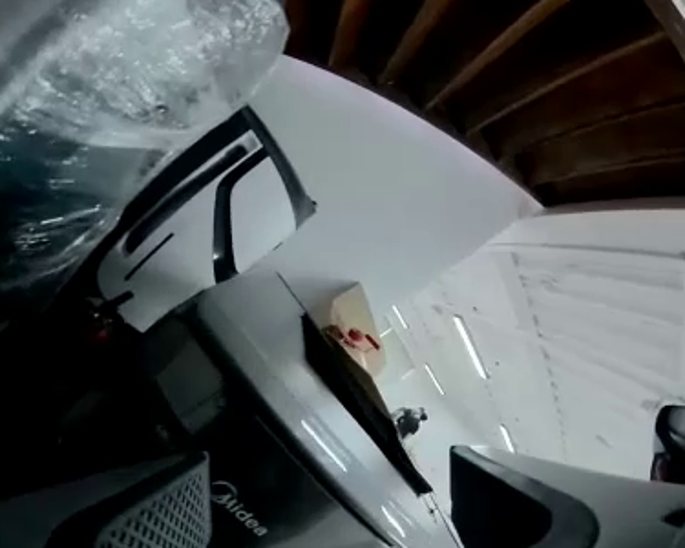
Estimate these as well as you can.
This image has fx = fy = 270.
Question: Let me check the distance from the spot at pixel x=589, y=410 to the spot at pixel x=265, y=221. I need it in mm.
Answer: 3443mm

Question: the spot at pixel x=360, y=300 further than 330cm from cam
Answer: No

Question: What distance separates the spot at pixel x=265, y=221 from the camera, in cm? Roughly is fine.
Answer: 96cm

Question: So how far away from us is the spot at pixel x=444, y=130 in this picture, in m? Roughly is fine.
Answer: 1.50m

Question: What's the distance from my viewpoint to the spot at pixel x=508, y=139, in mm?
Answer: 1369mm

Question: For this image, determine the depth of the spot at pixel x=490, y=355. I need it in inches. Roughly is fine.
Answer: 142in

